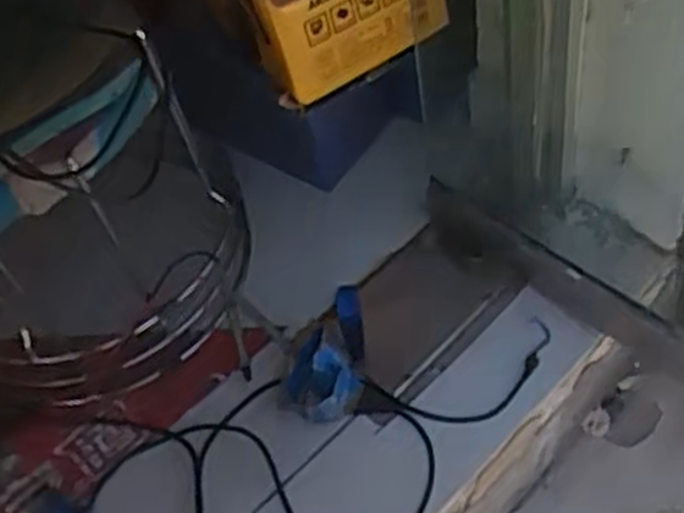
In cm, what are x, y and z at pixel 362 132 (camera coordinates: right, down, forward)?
(2.7, -16.4, 121.5)

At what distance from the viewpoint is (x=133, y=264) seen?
3.256ft

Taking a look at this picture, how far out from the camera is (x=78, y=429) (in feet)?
3.40

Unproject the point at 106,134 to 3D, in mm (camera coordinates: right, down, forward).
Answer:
(-208, -111, 857)

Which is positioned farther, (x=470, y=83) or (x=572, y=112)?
(x=470, y=83)

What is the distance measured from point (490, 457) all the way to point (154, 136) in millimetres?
531

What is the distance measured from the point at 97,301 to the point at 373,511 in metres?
0.36

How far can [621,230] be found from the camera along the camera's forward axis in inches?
41.37

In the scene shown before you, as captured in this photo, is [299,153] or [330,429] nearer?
[330,429]

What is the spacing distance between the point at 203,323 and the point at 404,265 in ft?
0.77

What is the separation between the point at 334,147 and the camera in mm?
1255

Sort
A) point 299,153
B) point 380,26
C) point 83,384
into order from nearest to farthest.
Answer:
point 380,26
point 83,384
point 299,153

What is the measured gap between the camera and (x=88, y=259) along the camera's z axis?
0.99 metres

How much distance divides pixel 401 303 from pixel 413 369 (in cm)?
9.5

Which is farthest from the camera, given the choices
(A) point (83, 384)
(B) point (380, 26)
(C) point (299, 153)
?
(C) point (299, 153)

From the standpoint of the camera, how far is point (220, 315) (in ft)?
3.51

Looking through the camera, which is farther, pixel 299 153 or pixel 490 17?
pixel 299 153

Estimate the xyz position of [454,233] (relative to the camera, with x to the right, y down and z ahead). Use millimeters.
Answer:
(132, -26, 1068)

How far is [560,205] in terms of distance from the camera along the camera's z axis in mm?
1048

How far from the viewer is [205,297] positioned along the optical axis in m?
1.05

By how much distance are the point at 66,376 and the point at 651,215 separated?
0.65 m

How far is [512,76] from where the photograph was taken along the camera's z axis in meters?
1.10

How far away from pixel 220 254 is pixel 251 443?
203 millimetres
